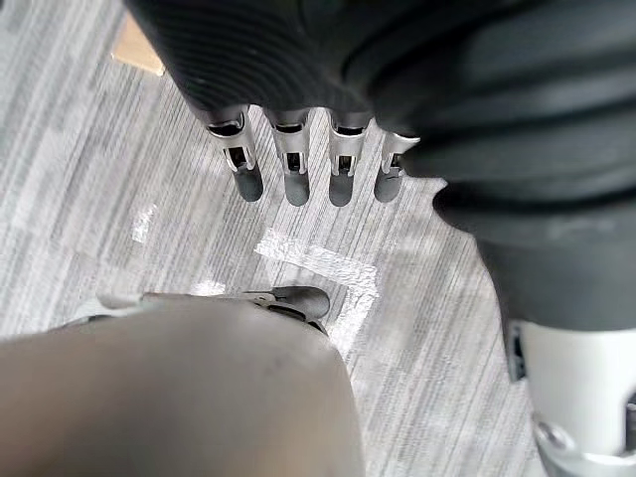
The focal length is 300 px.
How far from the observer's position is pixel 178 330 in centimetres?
10.9

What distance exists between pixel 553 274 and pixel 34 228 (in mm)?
791

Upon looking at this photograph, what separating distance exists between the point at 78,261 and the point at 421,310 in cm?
65.8

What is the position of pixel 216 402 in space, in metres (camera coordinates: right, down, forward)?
(-0.033, 0.046, 0.089)

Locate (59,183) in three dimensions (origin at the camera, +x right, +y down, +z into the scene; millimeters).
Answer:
(-501, -121, 565)

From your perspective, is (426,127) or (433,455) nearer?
(426,127)

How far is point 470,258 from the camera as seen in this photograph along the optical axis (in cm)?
57.0

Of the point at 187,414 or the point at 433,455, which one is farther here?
the point at 433,455

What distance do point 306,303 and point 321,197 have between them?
0.198m

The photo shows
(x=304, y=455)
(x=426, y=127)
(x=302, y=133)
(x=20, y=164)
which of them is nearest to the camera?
(x=426, y=127)

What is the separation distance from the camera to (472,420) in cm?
58.1

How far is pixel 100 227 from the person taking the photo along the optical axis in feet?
1.876

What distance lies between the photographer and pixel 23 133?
562mm

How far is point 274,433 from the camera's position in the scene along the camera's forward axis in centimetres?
9.4

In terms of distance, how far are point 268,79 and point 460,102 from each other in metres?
0.047

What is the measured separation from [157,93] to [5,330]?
1.764ft

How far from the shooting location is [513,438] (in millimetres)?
585

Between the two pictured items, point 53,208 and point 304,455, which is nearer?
point 304,455

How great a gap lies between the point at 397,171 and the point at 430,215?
436mm

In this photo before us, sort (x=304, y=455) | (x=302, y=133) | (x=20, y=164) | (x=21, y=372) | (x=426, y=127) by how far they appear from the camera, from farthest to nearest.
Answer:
(x=20, y=164) > (x=302, y=133) > (x=304, y=455) > (x=21, y=372) > (x=426, y=127)

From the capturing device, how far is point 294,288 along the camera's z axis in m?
0.560

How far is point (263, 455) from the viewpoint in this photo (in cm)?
8.6

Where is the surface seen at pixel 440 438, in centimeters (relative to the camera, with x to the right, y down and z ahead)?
(21.7, 36.5, 58.0)
